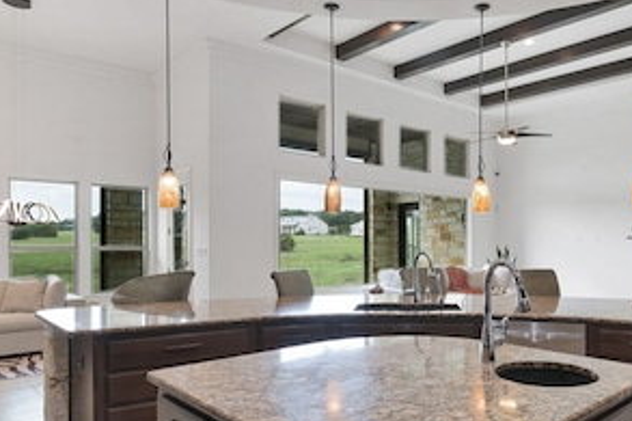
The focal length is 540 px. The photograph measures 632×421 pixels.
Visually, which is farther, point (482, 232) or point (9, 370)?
point (482, 232)

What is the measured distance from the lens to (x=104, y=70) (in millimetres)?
7985

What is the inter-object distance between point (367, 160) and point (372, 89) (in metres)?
1.06

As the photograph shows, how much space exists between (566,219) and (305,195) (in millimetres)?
4527

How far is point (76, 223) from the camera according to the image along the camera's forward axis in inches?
310

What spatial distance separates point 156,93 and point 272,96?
201 centimetres

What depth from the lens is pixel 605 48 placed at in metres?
5.96

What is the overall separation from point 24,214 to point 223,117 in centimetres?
226

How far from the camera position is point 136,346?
3.06m

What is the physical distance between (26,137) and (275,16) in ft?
11.9

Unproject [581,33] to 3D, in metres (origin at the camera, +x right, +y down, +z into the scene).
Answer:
(3.16, -2.08, 5.94)

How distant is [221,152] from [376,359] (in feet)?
16.7

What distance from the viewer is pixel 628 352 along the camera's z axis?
2.73 metres

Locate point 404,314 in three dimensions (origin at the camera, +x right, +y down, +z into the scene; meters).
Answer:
(0.61, 0.68, 3.44)

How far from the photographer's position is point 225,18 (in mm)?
6110

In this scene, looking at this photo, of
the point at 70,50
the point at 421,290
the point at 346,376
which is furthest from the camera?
the point at 70,50

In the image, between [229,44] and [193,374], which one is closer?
[193,374]

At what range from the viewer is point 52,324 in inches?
126

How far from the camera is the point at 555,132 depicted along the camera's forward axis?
8.88 metres

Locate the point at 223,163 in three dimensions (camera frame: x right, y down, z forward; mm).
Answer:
(-1002, -545, 6780)

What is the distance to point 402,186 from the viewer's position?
8.45 metres

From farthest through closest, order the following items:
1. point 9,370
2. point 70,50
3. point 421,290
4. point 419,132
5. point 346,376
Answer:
point 419,132, point 70,50, point 9,370, point 421,290, point 346,376

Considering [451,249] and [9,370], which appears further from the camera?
[451,249]
